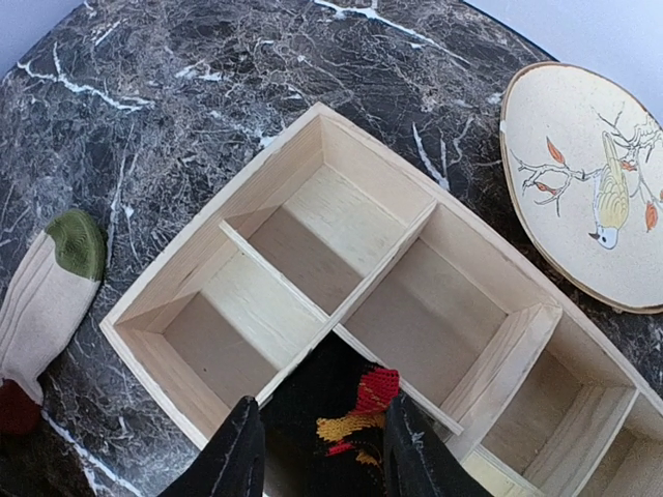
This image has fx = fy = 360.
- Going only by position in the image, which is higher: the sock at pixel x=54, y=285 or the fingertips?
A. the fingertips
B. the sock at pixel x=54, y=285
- B
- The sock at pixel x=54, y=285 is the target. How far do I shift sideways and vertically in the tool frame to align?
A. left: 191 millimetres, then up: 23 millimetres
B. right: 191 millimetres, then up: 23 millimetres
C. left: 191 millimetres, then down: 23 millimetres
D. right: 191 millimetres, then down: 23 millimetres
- C
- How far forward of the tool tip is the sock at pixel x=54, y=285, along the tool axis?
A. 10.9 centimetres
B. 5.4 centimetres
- A
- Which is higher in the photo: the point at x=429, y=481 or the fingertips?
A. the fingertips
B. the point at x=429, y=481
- A
